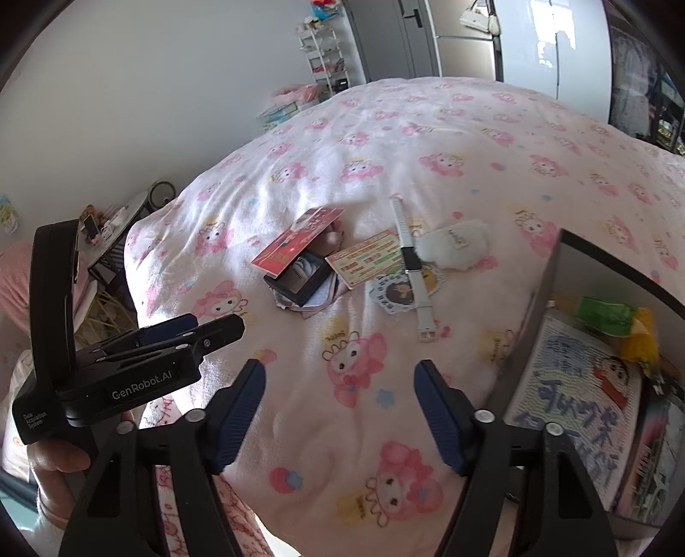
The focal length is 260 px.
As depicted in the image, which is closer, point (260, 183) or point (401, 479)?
point (401, 479)

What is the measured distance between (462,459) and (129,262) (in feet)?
2.338

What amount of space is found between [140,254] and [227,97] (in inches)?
71.02

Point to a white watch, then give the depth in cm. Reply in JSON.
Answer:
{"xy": [411, 261], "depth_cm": 32.0}

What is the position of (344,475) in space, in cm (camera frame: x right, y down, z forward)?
(0.5, 15.6, 18.8)

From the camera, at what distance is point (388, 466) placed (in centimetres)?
18.7

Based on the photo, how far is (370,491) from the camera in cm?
17.5

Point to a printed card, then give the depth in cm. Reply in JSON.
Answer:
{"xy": [368, 259], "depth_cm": 33.8}

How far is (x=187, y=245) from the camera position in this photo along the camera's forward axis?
420mm

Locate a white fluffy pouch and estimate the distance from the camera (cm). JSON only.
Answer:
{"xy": [454, 244], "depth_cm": 28.4}

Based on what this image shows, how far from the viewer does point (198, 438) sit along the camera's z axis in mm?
69

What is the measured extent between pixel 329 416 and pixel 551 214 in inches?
16.21

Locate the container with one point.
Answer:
(552, 274)

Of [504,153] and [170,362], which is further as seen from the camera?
[504,153]

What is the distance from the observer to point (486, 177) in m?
0.367

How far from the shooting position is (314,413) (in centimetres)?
23.0

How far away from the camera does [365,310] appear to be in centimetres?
30.2

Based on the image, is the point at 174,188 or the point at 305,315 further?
the point at 174,188

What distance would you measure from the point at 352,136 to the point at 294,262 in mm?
407

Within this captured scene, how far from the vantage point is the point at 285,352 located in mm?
281

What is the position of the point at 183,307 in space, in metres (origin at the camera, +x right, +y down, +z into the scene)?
(-0.212, 0.020, 0.317)
